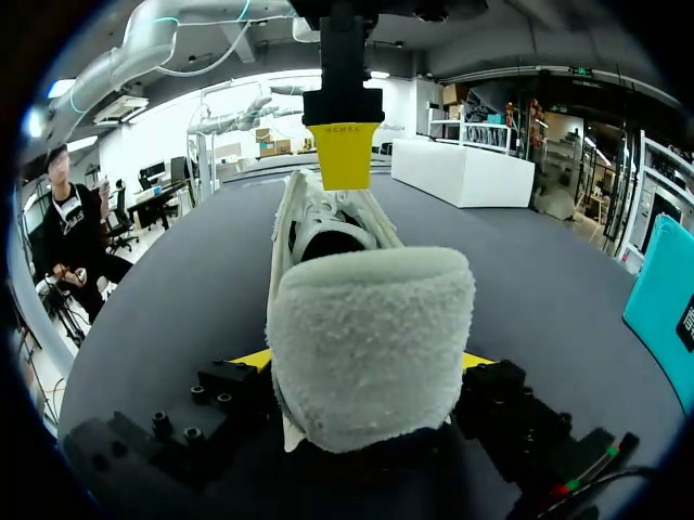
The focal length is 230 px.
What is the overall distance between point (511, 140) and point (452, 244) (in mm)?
3387

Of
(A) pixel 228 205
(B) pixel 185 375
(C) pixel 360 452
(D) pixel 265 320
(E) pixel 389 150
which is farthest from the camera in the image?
(E) pixel 389 150

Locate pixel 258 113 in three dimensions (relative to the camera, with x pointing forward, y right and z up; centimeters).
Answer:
(117.3, -71.0, 104.6)

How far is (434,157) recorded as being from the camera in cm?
50.6

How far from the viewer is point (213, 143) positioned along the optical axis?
1.418 m

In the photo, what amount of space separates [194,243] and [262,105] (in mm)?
1280

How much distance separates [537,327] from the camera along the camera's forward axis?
0.540 feet

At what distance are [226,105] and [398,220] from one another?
1968 mm

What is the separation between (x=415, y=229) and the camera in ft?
1.165

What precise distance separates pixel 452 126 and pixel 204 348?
5076 millimetres

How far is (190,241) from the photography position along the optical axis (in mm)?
331

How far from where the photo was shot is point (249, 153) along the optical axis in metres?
3.505

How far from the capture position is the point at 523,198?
0.521 m

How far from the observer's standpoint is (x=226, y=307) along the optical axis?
19.2 cm

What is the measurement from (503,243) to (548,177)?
438.3 centimetres

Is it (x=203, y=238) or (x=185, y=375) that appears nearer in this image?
(x=185, y=375)

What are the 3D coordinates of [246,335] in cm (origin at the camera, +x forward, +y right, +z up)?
(16.4, -9.6, -5.7)

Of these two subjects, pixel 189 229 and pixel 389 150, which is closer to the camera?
pixel 189 229

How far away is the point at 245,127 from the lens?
1.288m

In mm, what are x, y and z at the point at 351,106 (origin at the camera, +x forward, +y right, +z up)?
(65, -4, 55)

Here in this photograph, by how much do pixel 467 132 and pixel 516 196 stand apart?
370.2 cm

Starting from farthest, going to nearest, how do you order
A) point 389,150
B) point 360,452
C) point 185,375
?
point 389,150 > point 185,375 > point 360,452

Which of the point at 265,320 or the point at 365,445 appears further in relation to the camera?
the point at 265,320
